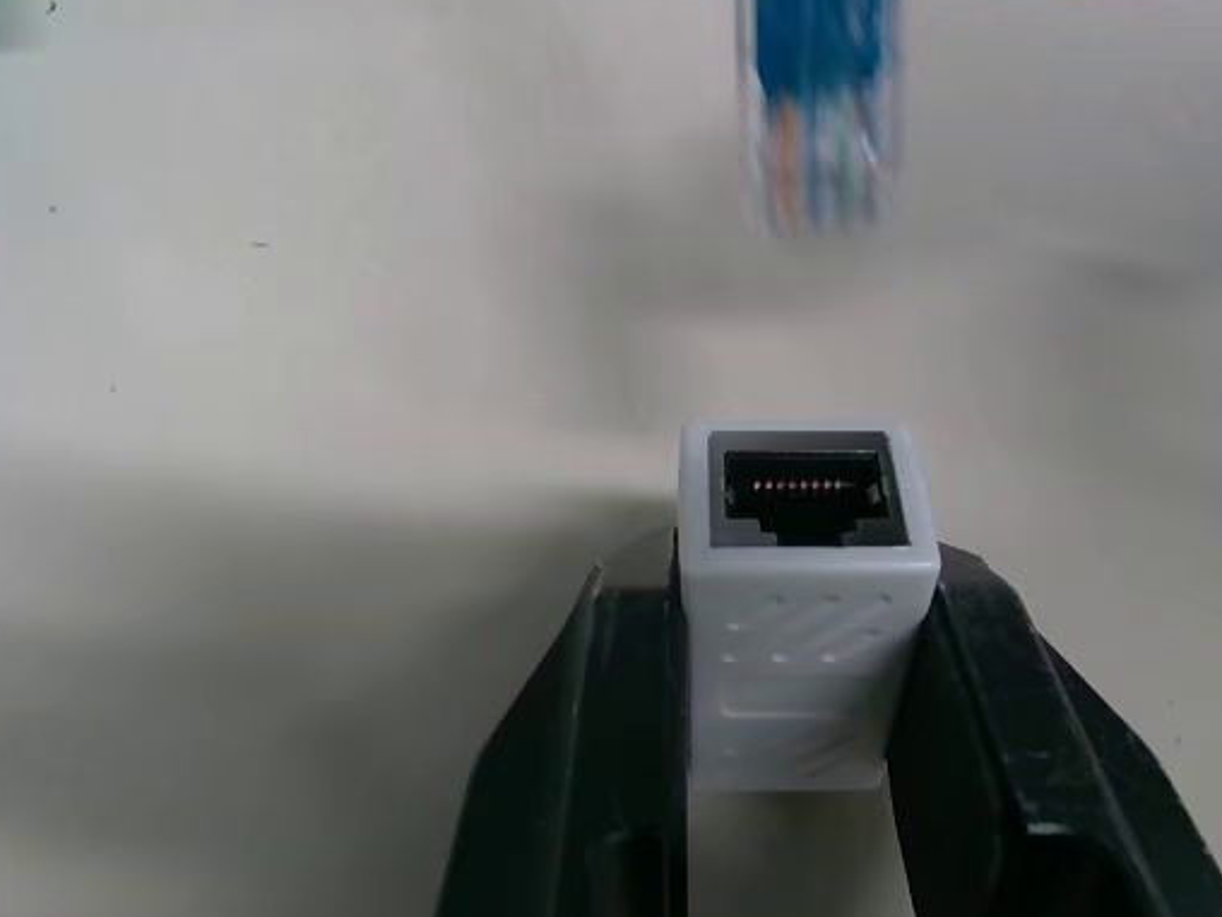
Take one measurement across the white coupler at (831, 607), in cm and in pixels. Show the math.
Real span ≈ 2.0 cm
Edge pixels: (684, 607), (927, 607)
Span in pixels = 927 - 684 = 243 px
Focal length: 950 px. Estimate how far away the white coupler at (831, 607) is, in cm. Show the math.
Distance from the camera = focal length × real span / span in pixels = 950 × 2.0 / 243 = 7.8 cm
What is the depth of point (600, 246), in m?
0.13
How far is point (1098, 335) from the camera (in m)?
0.13
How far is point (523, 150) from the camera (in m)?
0.14
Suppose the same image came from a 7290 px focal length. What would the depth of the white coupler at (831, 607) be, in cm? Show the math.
Distance from the camera = focal length × real span / span in pixels = 7290 × 2.0 / 243 = 60.0 cm
